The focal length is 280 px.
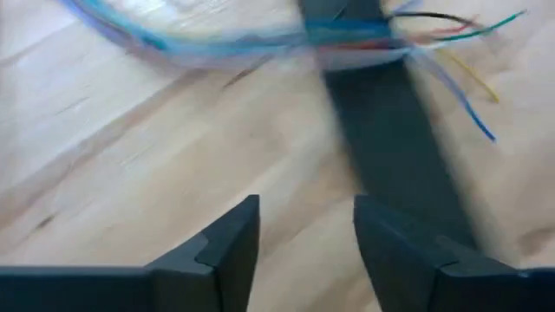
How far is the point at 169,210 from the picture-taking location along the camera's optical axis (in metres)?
0.172

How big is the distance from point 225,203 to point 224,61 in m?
0.103

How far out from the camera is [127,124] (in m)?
0.189

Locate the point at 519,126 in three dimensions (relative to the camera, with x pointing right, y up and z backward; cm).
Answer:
(16.5, 2.1, -19.1)

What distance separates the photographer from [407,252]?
0.220 feet

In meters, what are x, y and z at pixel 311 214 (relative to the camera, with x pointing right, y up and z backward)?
(0.020, -0.035, -0.173)

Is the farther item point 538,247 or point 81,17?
point 81,17

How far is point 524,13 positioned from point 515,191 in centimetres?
14.8

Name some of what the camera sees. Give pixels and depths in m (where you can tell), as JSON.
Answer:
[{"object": "strip", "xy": [391, 148], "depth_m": 0.180}, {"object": "cables", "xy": [217, 39]}]

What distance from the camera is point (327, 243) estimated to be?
0.549 ft

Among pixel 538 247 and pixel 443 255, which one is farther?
pixel 538 247

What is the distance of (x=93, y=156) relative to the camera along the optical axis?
0.182m

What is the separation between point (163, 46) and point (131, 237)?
13.7 cm

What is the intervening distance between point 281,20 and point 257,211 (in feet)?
0.576

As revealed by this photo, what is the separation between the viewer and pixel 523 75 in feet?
0.663

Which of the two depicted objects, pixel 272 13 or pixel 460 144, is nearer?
pixel 460 144

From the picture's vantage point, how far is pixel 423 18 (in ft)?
0.717

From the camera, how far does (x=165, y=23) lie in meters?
0.213
